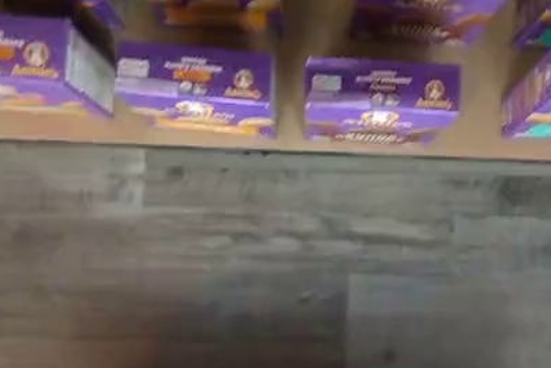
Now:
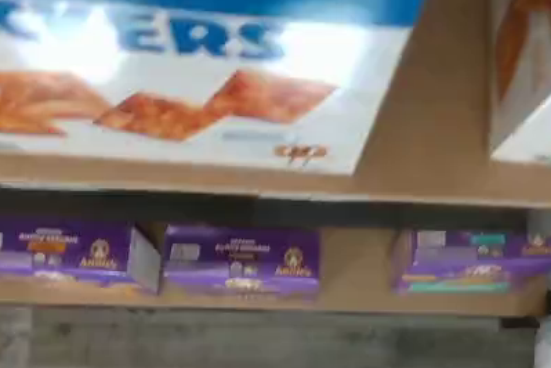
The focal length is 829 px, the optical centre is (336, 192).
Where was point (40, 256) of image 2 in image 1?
[186, 84]
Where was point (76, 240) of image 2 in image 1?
[221, 69]
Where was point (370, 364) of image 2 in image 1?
[474, 210]
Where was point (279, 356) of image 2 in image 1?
[385, 201]
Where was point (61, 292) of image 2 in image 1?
[177, 134]
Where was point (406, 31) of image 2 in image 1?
out of view
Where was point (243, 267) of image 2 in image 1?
[384, 99]
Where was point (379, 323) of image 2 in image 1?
[483, 170]
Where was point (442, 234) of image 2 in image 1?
out of view
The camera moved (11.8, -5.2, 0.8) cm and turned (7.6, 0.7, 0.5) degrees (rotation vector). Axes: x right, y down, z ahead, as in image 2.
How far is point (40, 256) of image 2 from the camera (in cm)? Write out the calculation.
Match in image 1: (186, 84)
Lens distortion: small
With the camera's turn undone = (186, 84) rotated by (-7.6, -0.7, -0.5) degrees = (176, 196)
Shift in x = 176 - 40 = 136 px
Pixels from centre = 176 - 336 = -160 px
Depth = (focal length * move right - pixels from centre * move ahead) / shift = (829 * 11.8 - (-160) * 0.8) / 136 = (9782.2 - (-128)) / 136 = 9910.2 / 136 = 72.9 cm
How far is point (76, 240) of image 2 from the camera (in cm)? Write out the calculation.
Match in image 1: (221, 69)
Lens distortion: small
With the camera's turn undone = (221, 69) rotated by (-7.6, -0.7, -0.5) degrees = (211, 181)
Shift in x = 211 - 76 = 135 px
Pixels from centre = 211 - 336 = -125 px
Depth = (focal length * move right - pixels from centre * move ahead) / shift = (829 * 11.8 - (-125) * 0.8) / 135 = (9782.2 - (-100)) / 135 = 9882.2 / 135 = 73.2 cm
